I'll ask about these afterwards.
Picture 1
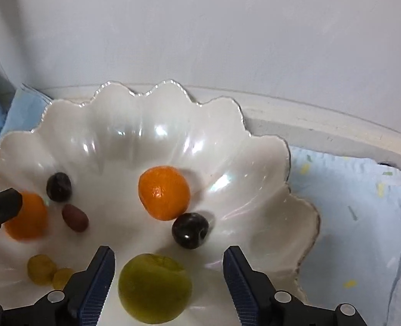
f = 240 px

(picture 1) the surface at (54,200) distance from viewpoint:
197mm
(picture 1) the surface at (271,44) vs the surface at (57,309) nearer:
the surface at (57,309)
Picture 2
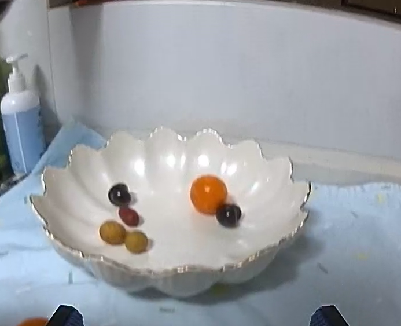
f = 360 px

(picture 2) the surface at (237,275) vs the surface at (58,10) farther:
the surface at (58,10)
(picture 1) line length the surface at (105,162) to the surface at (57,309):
190mm
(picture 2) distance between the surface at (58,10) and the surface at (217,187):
342mm
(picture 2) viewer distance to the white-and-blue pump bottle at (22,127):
465mm
